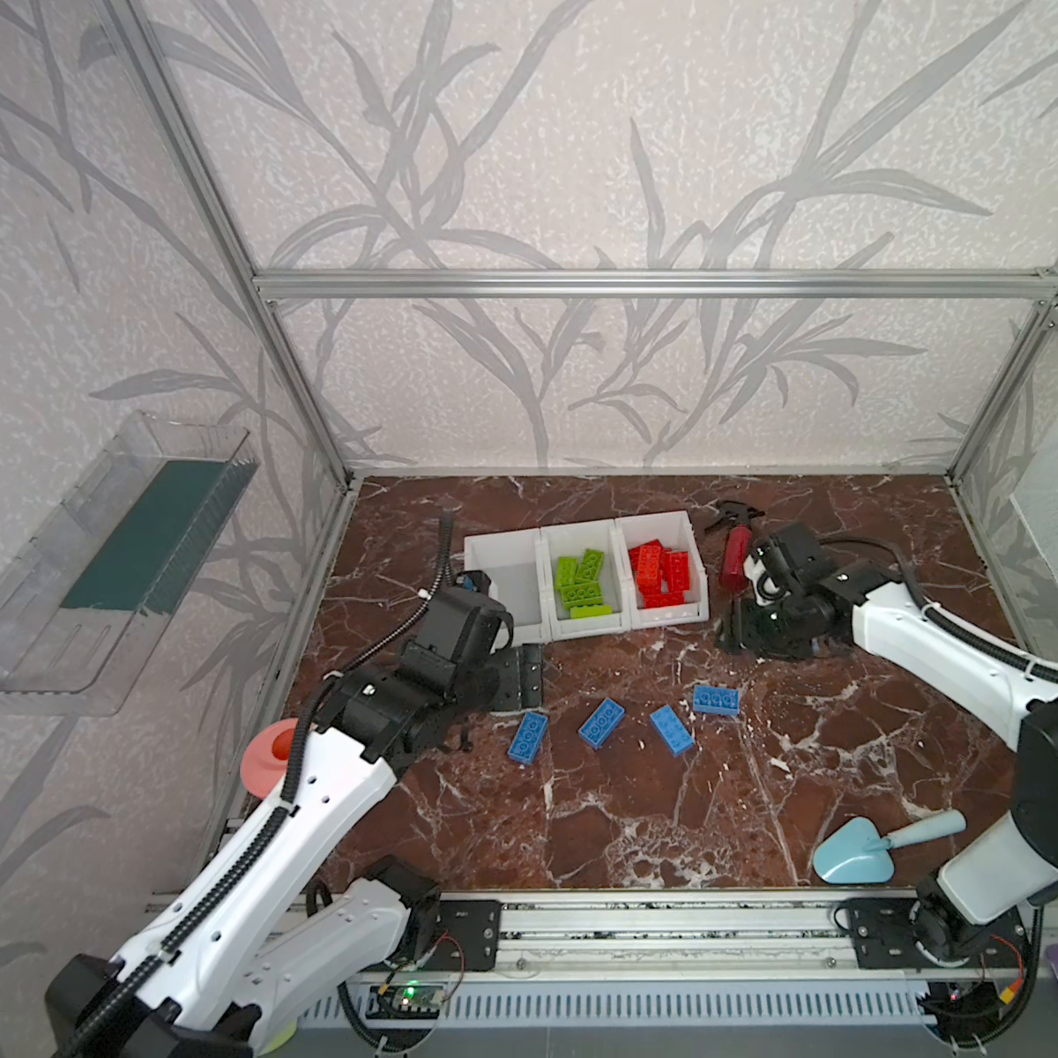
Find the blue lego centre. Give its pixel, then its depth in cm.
(599, 726), 89.6 cm
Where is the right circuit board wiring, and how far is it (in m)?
(968, 1013), 0.733 m
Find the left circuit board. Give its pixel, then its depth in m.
(380, 999), 0.709 m
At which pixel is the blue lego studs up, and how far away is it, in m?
(674, 734), 0.893 m
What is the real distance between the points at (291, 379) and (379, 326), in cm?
17.7
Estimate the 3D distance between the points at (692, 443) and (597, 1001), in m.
0.870
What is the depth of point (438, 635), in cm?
55.8
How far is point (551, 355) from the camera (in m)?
1.082
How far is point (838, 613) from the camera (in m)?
0.628
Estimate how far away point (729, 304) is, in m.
1.015
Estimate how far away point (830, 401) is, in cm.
116.3
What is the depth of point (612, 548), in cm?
102.6
